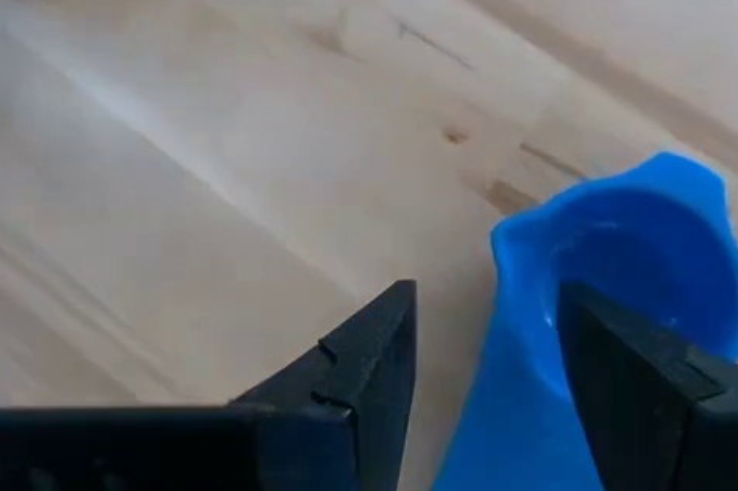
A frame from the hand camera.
the blue measuring cup seen at <646, 267> horizontal side vs hand:
Right
the blue measuring cup seen at <646, 267> distance from lens:
13 centimeters
